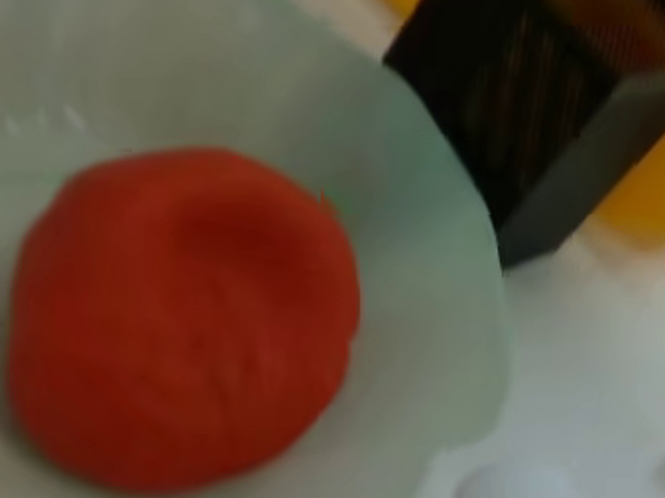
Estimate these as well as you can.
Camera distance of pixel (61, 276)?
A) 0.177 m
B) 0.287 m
B)
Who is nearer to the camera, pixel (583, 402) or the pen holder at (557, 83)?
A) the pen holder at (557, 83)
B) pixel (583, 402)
A)
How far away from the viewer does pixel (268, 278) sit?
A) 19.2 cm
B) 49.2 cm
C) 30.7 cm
C)
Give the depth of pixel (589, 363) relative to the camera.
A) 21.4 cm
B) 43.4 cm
B)
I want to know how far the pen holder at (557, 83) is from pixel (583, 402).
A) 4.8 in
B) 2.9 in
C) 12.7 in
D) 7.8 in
A)
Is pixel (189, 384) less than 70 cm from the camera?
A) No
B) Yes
B)
